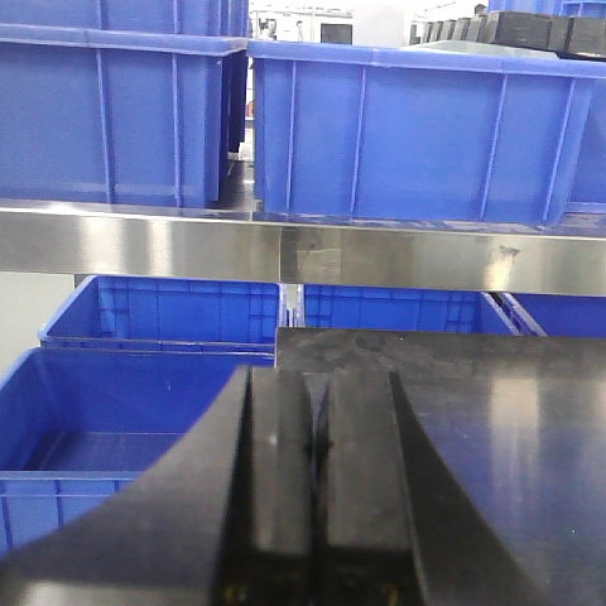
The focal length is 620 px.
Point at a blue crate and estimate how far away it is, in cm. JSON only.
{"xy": [29, 110], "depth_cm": 55.8}
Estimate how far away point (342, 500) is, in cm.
8.1
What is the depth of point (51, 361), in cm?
103.4
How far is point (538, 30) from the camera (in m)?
0.675
